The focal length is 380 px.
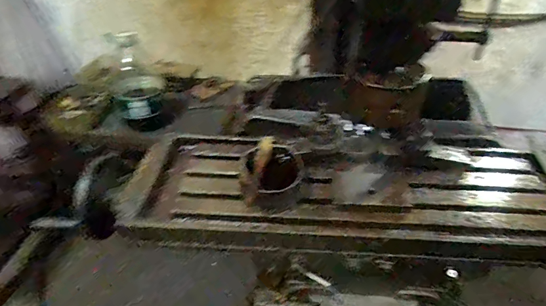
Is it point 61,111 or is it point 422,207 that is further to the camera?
point 61,111

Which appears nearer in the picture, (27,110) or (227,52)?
(27,110)

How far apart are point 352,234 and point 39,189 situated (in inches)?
57.25

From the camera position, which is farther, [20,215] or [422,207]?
[20,215]

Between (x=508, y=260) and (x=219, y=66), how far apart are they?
1846mm

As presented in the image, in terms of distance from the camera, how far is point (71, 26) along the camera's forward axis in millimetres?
2032

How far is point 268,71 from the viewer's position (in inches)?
79.33

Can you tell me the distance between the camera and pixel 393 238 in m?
0.605

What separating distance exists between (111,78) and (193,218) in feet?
3.804

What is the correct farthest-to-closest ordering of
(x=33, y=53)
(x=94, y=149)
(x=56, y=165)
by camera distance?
(x=33, y=53), (x=56, y=165), (x=94, y=149)

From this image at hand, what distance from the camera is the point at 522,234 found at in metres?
0.578

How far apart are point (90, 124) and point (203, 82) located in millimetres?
451

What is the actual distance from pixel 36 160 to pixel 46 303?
1.809 feet

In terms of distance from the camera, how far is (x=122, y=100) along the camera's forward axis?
1483mm

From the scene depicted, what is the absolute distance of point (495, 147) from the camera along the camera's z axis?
29.39 inches

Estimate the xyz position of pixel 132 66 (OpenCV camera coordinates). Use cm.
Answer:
(-50.8, -31.7, 140.7)

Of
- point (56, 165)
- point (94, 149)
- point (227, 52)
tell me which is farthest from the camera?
point (227, 52)

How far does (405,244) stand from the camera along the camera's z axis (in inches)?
23.90

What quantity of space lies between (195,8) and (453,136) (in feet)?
5.312

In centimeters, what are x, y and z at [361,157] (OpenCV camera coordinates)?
(16.0, 0.8, 66.5)

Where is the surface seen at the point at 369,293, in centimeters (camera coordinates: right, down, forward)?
(17.8, 25.7, 67.9)

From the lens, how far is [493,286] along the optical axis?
24.64 inches

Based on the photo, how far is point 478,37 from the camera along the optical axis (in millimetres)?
516
